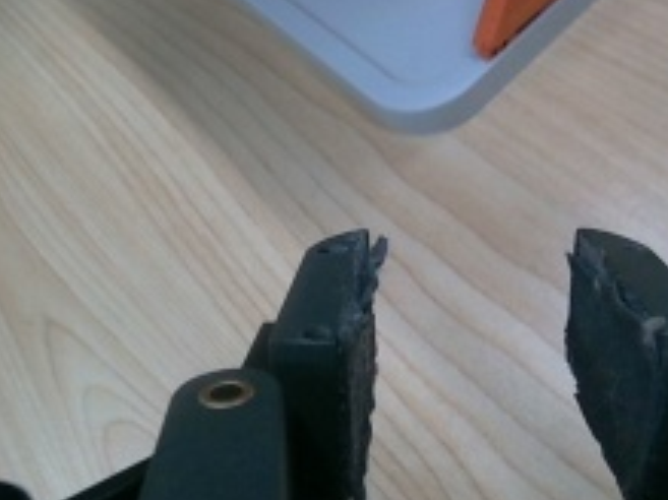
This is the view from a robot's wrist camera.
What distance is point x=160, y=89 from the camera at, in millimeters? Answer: approximately 254 mm
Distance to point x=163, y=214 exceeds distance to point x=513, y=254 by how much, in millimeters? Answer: approximately 56 mm
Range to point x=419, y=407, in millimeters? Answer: approximately 166 mm
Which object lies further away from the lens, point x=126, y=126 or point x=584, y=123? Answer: point x=126, y=126
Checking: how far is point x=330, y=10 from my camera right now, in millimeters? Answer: approximately 224 mm
